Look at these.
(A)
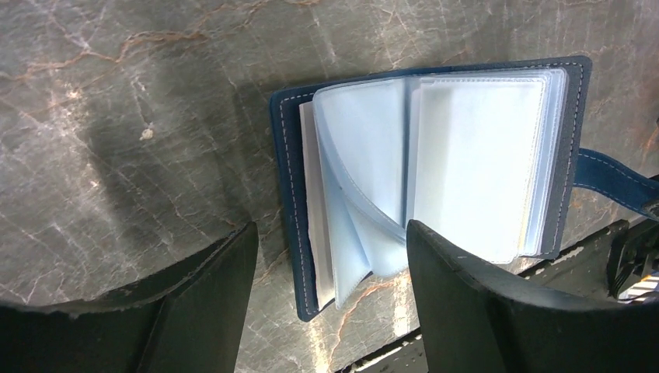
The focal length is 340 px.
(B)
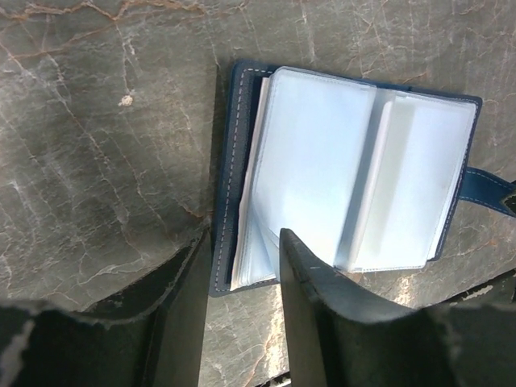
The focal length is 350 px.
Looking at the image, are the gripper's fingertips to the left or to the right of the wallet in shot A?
left
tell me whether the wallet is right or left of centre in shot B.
right
